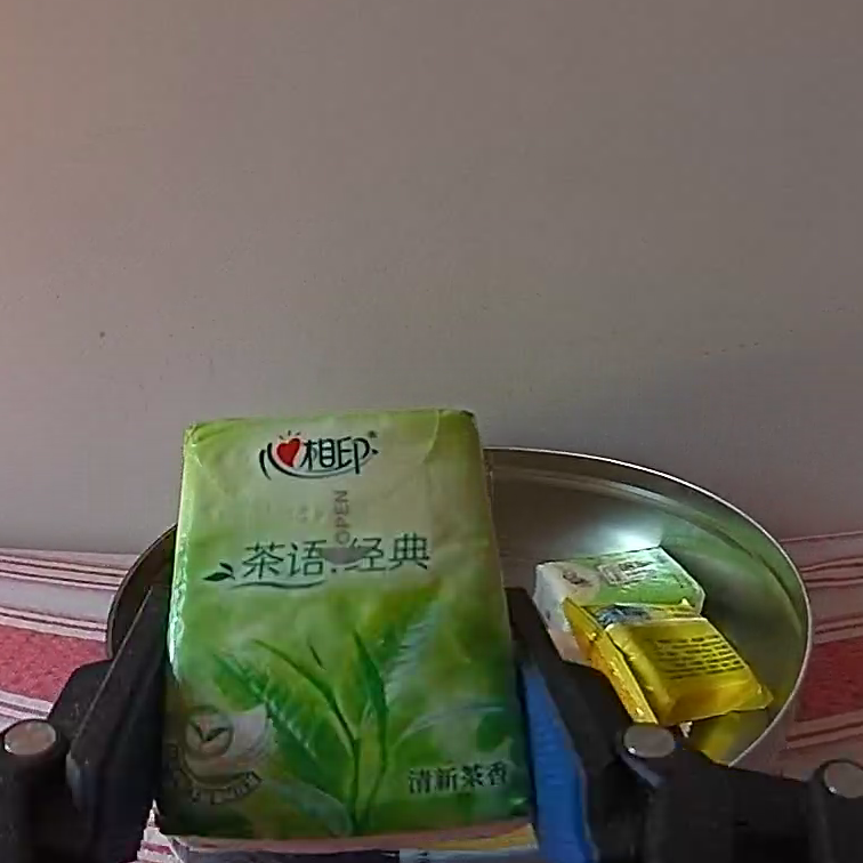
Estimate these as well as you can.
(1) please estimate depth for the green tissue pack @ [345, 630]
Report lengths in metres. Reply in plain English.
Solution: The green tissue pack @ [345, 630] has a depth from the camera of 0.092 metres.
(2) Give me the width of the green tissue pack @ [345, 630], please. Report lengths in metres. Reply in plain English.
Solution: The span of the green tissue pack @ [345, 630] from edge to edge is 0.047 metres.
